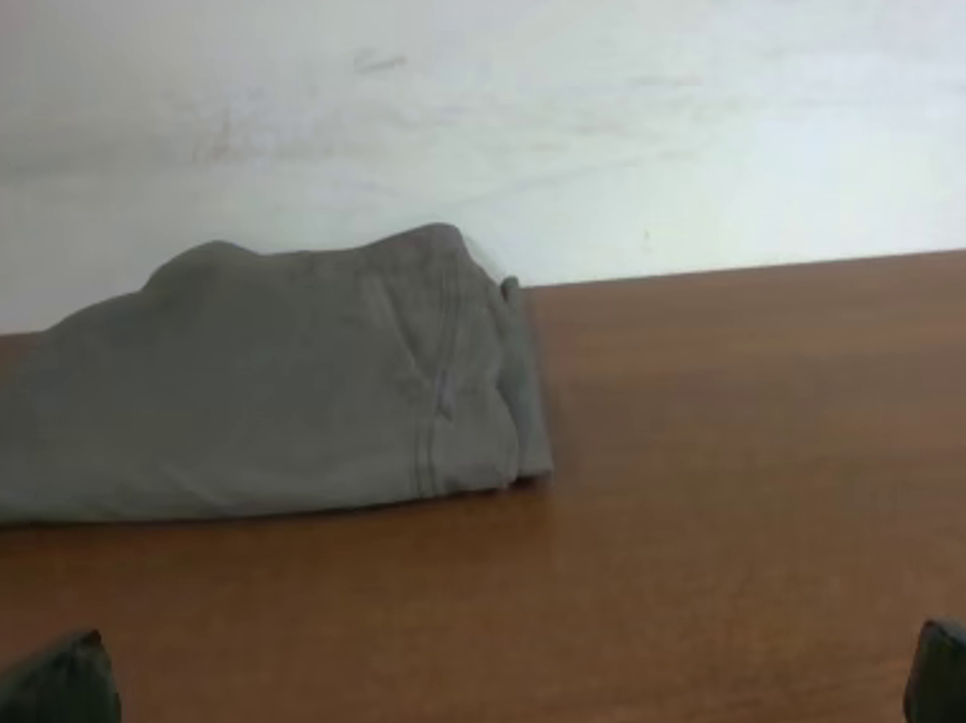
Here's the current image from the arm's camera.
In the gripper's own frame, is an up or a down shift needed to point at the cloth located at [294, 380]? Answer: down
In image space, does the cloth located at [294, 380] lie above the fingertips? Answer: yes
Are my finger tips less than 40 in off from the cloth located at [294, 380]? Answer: yes
